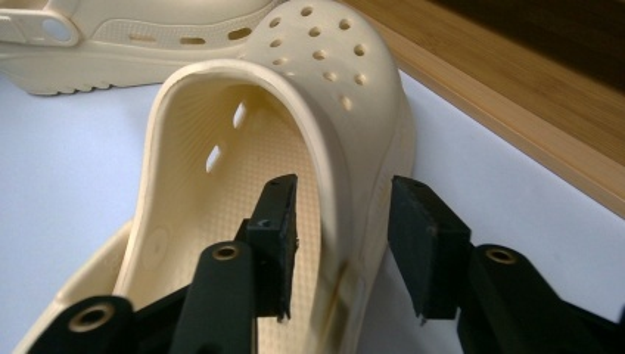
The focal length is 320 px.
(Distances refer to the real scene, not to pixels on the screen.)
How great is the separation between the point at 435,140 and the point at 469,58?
0.078 m

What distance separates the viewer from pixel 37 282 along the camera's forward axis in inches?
7.28

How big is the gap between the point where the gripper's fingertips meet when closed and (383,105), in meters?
0.050

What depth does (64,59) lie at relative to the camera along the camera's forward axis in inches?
9.71

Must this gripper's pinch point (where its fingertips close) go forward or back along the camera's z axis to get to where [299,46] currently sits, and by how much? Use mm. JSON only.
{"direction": "forward", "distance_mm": 42}

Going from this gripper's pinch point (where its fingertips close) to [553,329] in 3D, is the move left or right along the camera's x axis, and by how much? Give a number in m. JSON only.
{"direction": "right", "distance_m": 0.029}

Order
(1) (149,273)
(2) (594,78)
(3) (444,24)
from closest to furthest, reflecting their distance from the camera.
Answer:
(1) (149,273) < (2) (594,78) < (3) (444,24)

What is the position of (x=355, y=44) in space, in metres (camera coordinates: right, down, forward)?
(0.022, -0.065, 0.157)

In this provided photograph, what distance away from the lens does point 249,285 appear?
6.1cm

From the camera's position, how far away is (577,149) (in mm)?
173

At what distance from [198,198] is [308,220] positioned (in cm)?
5.7

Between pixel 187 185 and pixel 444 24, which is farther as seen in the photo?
pixel 444 24

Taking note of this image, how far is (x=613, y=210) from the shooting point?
159mm

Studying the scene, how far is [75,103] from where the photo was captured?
0.886 feet

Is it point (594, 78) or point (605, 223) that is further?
point (594, 78)

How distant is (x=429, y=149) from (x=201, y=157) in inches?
5.21

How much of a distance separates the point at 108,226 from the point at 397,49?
0.233m

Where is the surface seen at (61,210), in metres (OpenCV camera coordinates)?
(-0.167, 0.021, 0.211)

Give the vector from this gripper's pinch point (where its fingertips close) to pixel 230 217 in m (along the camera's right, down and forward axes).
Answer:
(-0.049, 0.012, 0.048)

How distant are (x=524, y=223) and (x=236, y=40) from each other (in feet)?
0.723

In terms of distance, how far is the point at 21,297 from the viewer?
0.595 feet

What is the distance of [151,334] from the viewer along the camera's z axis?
0.063 m

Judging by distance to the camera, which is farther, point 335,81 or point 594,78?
point 594,78

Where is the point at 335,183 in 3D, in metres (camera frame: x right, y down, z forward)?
(0.006, 0.001, 0.082)

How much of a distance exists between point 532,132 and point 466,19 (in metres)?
0.120

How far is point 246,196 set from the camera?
16.6 centimetres

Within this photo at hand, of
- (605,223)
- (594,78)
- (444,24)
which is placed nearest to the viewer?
(605,223)
